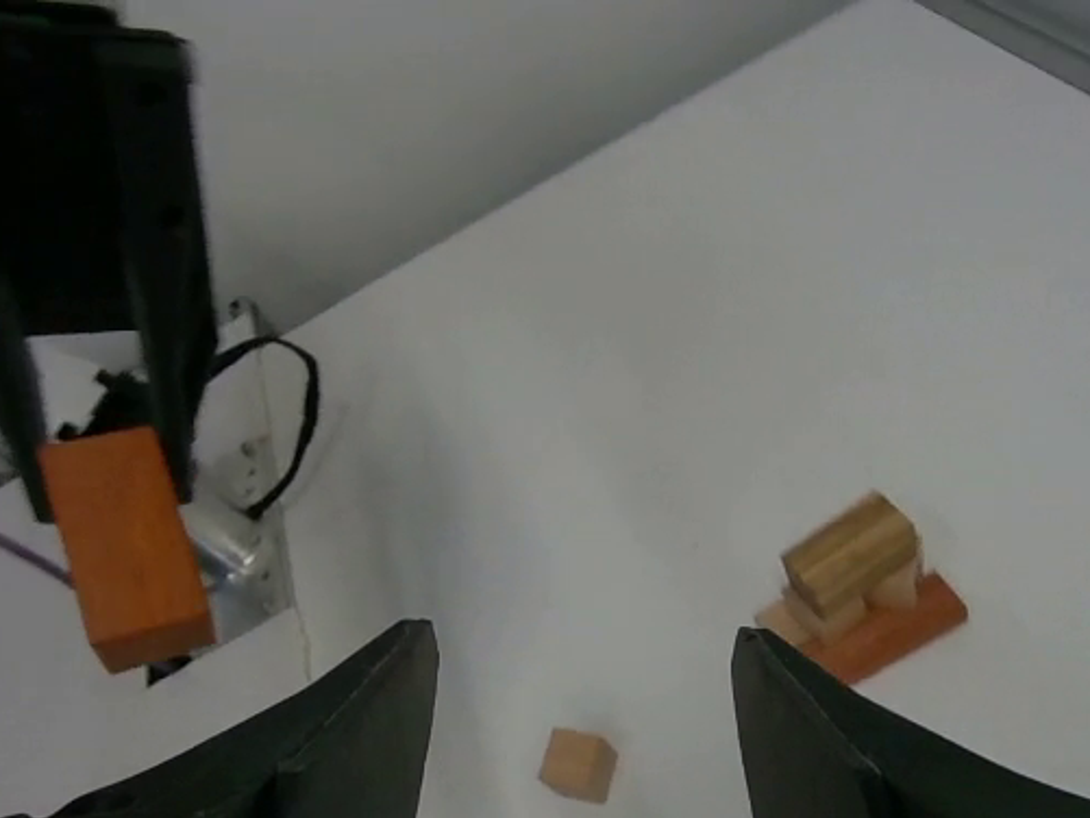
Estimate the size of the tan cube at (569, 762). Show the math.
Real size ≈ 3.8 cm
Endpoints: (544, 755), (611, 774)
Size in the image = sqrt((611 - 544)^2 + (774 - 755)^2) = 70 px
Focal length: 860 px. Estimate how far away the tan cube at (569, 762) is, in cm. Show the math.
Distance from the camera = focal length * real size / size in the image = 860 * 3.8 / 70 = 46.7 cm
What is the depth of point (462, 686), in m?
0.541
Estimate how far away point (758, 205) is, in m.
0.694
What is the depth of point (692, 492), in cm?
56.0
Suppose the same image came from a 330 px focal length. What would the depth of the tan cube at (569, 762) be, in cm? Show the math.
Distance from the camera = focal length * real size / size in the image = 330 * 3.8 / 70 = 17.9 cm
